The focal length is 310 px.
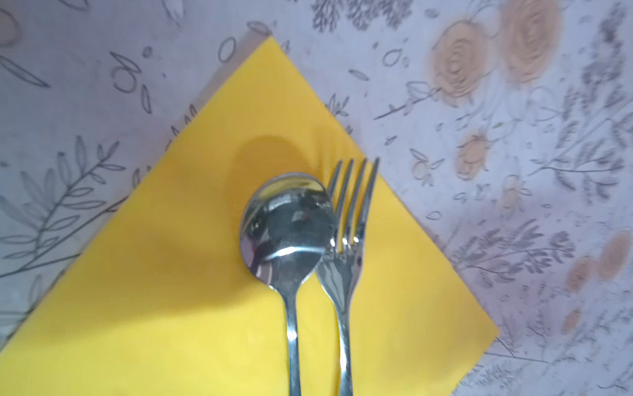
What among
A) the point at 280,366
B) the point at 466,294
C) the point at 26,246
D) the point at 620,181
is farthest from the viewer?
the point at 620,181

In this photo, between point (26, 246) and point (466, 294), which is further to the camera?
point (466, 294)

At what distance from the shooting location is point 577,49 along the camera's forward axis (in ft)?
0.52

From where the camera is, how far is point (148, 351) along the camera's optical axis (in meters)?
0.11

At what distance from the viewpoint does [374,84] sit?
4.83 inches

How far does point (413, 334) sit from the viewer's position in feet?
0.51

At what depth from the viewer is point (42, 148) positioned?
0.301ft

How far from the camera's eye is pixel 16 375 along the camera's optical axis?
0.10 metres

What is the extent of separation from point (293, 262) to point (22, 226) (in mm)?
79

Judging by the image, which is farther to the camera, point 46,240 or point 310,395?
point 310,395

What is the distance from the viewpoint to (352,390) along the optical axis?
0.15 m

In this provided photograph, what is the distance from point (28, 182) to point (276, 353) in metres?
0.10

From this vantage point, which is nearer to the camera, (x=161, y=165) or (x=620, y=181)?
(x=161, y=165)

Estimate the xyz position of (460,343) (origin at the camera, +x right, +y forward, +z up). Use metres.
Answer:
(0.087, 0.172, -0.082)

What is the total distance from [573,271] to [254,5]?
244 millimetres

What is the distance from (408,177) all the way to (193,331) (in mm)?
105

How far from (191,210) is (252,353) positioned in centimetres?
6.1

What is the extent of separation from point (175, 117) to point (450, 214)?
0.12m

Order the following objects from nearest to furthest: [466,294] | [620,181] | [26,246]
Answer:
1. [26,246]
2. [466,294]
3. [620,181]

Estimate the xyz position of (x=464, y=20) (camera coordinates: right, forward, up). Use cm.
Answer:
(6.0, 13.1, 6.6)

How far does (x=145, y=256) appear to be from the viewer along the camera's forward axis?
10.3 centimetres

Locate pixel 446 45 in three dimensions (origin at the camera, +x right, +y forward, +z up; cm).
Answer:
(5.3, 13.1, 5.6)

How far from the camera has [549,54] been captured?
15.1 cm
